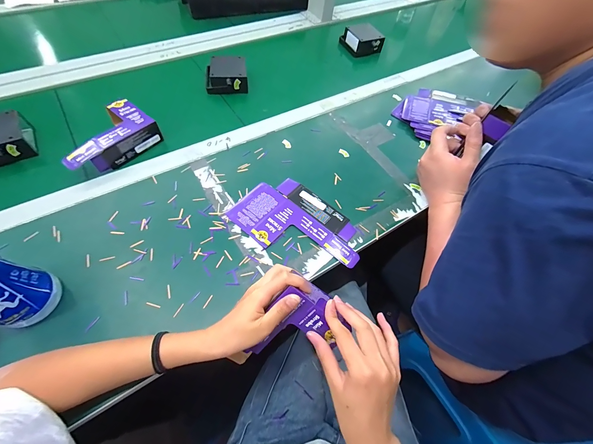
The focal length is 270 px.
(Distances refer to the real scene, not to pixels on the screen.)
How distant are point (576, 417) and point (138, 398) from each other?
0.696 metres

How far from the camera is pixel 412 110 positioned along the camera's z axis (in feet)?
2.028

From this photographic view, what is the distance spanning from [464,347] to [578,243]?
158 mm

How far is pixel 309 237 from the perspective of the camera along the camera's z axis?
0.443m

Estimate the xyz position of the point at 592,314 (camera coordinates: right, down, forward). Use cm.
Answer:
(30.2, 9.4, 27.9)

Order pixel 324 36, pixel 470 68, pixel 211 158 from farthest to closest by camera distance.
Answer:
1. pixel 324 36
2. pixel 470 68
3. pixel 211 158

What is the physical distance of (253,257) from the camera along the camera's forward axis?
420 millimetres

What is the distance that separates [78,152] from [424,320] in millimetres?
579

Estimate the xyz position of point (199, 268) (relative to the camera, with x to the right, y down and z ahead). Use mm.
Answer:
(-142, 68, 401)

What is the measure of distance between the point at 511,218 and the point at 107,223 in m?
0.532

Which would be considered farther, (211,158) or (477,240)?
(211,158)

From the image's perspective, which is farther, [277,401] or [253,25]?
[253,25]

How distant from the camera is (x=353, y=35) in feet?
2.465

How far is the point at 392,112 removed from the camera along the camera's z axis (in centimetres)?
62.5

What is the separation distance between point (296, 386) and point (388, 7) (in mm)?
1168

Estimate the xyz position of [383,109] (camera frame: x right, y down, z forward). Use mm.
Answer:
(198, -258, 626)

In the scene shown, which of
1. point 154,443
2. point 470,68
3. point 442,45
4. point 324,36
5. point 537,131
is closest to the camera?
point 537,131

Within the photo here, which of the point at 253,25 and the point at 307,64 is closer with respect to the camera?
the point at 253,25

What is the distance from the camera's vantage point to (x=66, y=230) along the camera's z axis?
41.2 cm

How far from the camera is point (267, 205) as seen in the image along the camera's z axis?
0.464m

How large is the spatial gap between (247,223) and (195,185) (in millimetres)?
120

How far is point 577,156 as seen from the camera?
0.246 metres

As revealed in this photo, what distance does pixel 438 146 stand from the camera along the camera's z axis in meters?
0.450
